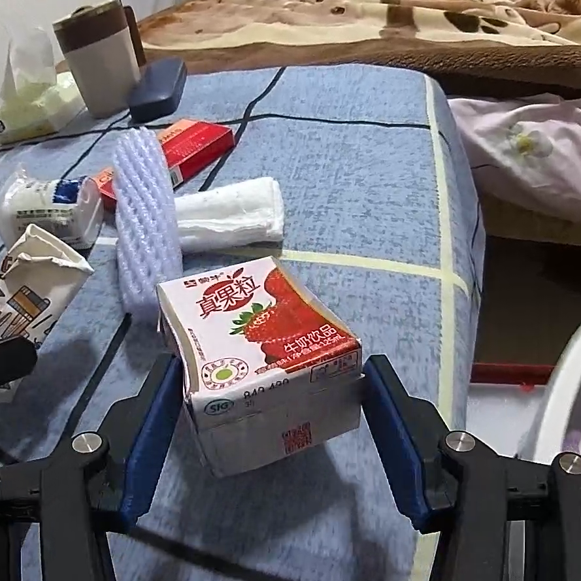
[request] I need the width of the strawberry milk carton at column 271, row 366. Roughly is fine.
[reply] 5 centimetres
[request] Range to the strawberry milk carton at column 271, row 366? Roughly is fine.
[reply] 11 centimetres
